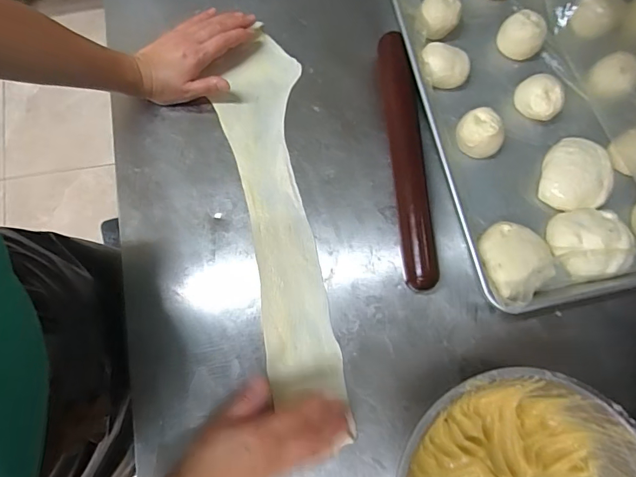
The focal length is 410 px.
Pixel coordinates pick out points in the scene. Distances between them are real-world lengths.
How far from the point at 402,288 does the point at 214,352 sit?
0.225 m

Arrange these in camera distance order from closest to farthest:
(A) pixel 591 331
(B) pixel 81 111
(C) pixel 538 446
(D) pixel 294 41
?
(C) pixel 538 446, (A) pixel 591 331, (D) pixel 294 41, (B) pixel 81 111

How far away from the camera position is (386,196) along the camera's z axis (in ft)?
1.659

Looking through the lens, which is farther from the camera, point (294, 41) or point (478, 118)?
point (294, 41)

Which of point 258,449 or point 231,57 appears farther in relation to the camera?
point 231,57

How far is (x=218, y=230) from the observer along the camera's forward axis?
48.9cm

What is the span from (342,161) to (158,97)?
0.787 ft

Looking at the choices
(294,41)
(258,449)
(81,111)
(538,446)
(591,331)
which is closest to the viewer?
(258,449)

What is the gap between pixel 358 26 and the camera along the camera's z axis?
0.544 metres

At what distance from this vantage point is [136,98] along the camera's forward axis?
0.518 m

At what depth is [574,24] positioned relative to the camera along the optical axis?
1.803ft

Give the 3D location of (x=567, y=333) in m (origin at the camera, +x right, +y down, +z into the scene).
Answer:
(0.293, 0.112, 0.485)

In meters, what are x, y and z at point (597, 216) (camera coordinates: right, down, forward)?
(0.331, -0.026, 0.486)

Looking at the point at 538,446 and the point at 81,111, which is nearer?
the point at 538,446

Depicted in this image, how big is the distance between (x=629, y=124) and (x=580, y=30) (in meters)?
0.152

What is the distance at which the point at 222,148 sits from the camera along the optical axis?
0.517 meters

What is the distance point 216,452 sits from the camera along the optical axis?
37.4cm

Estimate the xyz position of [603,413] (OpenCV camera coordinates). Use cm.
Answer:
(27.3, 16.7, 39.2)

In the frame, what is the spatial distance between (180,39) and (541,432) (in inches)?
24.00

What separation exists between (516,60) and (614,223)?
248 mm

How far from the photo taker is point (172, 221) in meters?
0.489

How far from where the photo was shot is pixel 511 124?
1.787 ft

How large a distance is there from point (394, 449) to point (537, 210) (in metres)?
0.331
